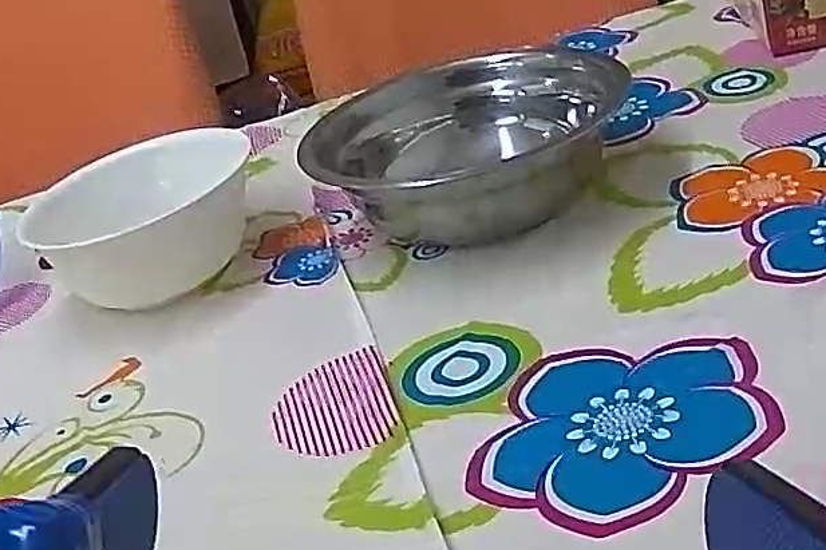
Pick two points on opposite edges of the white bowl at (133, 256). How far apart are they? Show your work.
Real size ≈ 8.8 cm
Edges: (52, 267), (244, 181)
Apparent size = √((244 − 52)² + (267 − 181)²) = 210 px
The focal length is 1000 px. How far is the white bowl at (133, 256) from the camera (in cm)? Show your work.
Distance = focal length × real size ÷ apparent size = 1000 × 8.8 ÷ 210 = 41.9 cm
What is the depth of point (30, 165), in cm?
97.2
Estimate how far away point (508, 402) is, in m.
0.301
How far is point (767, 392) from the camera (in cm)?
27.2
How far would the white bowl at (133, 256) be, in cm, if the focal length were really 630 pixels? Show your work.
Distance = focal length × real size ÷ apparent size = 630 × 8.8 ÷ 210 = 26.4 cm
